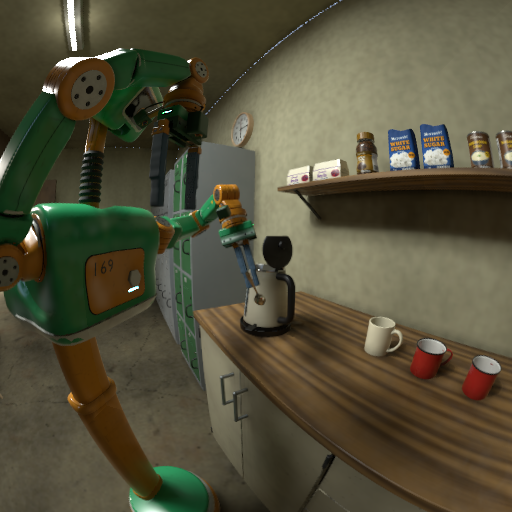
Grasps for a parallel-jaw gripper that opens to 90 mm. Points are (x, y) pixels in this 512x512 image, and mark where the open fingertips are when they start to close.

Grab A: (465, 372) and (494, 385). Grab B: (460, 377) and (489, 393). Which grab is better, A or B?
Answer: A

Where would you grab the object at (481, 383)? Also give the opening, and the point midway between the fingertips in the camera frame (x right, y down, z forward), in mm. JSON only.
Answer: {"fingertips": [[465, 372], [493, 387]], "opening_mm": 90, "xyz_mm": [499, 277, 251]}

